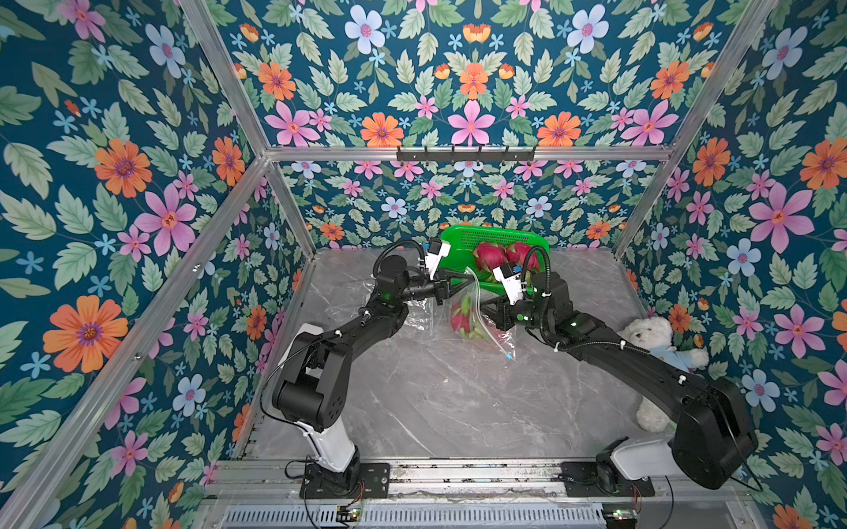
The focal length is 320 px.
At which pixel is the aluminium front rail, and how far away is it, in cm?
(242, 494), 74.1 cm
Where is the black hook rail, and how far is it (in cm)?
(452, 157), 92.9 cm
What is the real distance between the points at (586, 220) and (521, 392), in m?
0.659
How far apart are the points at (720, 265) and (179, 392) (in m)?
1.286
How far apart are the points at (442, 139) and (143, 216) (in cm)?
70.5
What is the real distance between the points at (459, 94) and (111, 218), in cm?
75.9
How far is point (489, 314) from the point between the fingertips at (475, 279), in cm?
9.0
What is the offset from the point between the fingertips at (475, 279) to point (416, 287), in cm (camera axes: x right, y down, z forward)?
-13.6, 1.9, -3.6
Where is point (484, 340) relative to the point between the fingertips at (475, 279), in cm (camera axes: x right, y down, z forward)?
2.1, 14.6, 0.3
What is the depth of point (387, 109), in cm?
85.5
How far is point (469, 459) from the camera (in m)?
0.794
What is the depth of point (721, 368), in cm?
81.8
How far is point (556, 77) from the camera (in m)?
0.804
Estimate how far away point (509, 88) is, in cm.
82.2
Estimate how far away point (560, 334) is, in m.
0.609
